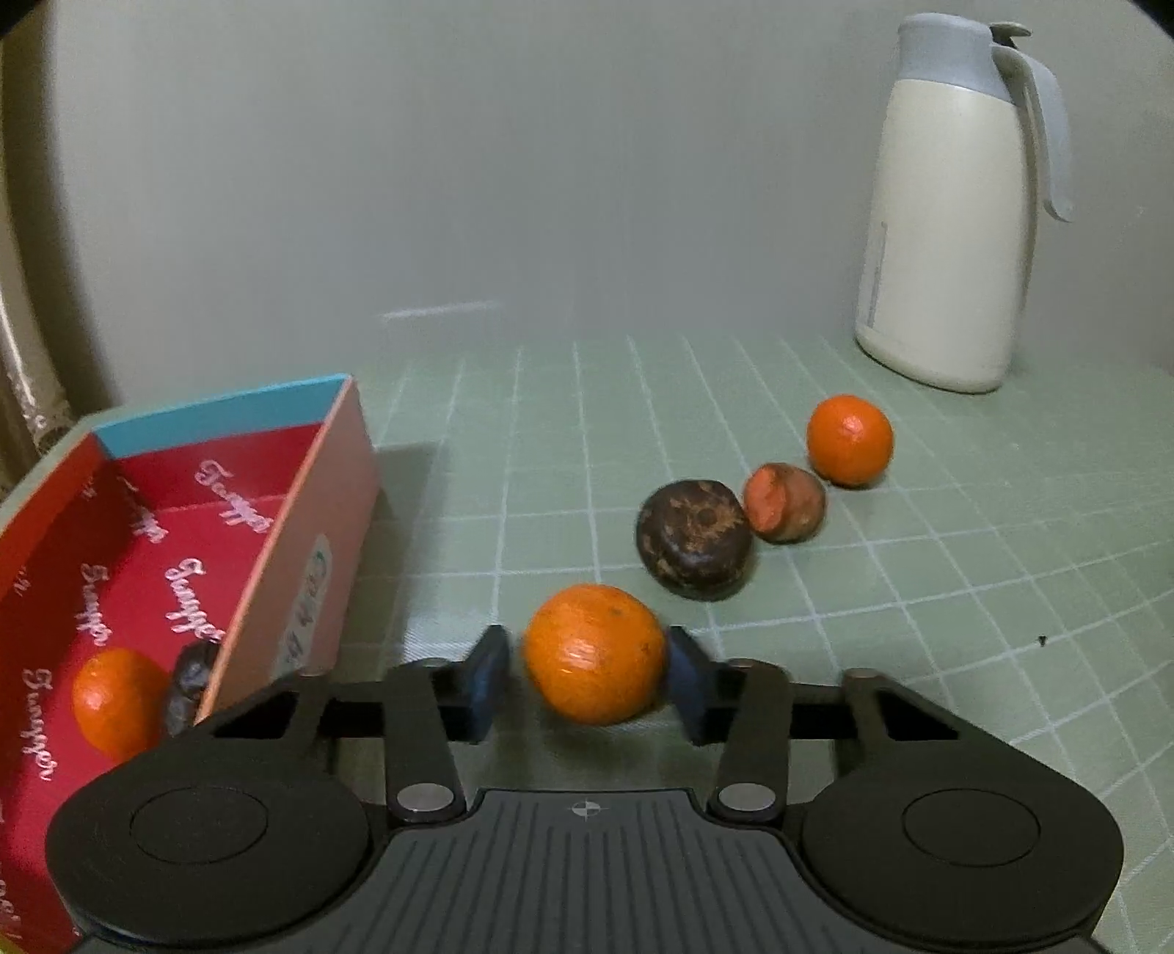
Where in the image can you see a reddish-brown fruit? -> (786, 503)
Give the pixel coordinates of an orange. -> (596, 654)
